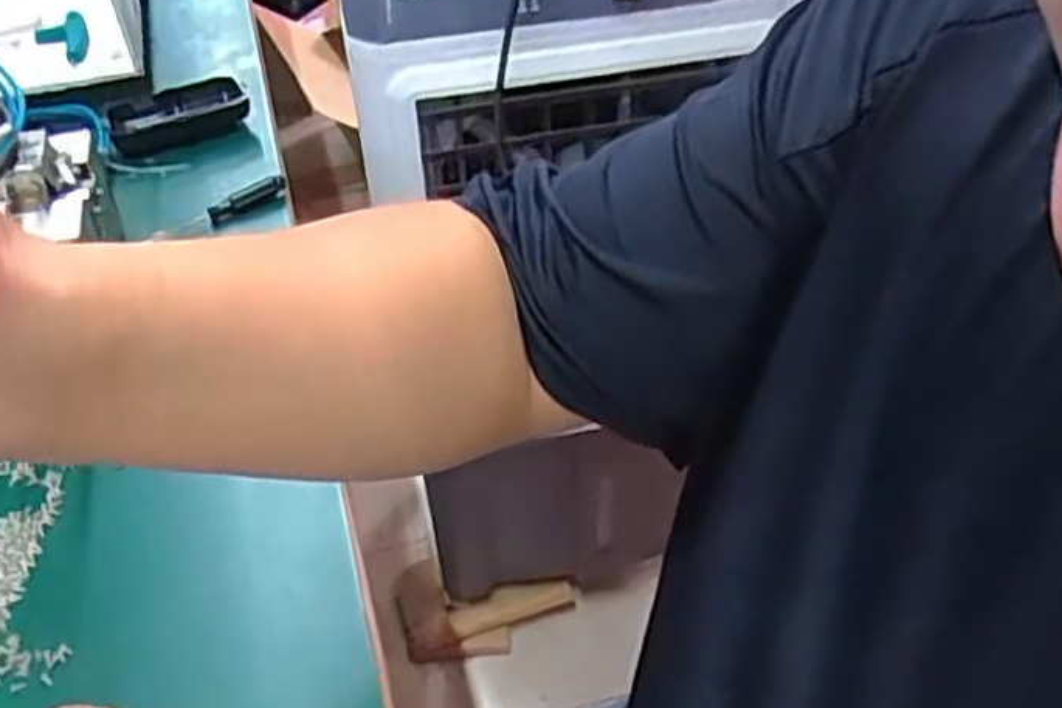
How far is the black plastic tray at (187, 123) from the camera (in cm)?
80.9
